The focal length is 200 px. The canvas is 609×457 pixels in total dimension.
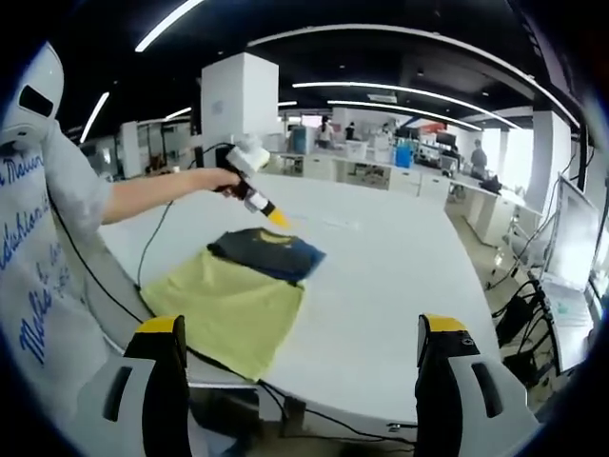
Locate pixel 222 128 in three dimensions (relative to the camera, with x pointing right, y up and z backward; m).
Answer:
(-1.296, 1.681, -2.863)

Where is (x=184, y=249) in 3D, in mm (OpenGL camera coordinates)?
(-366, -64, -558)

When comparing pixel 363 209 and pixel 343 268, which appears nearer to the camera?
pixel 343 268

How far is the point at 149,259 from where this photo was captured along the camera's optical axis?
49.6 cm

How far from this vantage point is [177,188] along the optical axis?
1.034 feet

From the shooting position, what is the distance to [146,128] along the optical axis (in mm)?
4420

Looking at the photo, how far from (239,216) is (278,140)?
7.616 feet

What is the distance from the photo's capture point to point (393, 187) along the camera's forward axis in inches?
87.90

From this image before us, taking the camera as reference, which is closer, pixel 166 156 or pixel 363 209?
pixel 363 209

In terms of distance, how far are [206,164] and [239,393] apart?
3772 millimetres

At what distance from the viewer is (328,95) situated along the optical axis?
5411 millimetres

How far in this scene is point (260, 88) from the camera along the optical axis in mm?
2753

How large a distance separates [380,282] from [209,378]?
412mm

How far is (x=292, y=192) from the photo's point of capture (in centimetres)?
105.9

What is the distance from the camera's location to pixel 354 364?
267mm

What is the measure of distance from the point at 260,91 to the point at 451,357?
12.099 feet

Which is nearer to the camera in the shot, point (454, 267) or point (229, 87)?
point (454, 267)

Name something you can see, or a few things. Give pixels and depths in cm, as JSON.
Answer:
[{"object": "smooth white tabletop", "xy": [400, 276], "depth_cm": 46.0}, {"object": "garment", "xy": [249, 286], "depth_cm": 43.0}, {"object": "dark navy folded portion", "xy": [266, 253], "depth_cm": 54.7}]
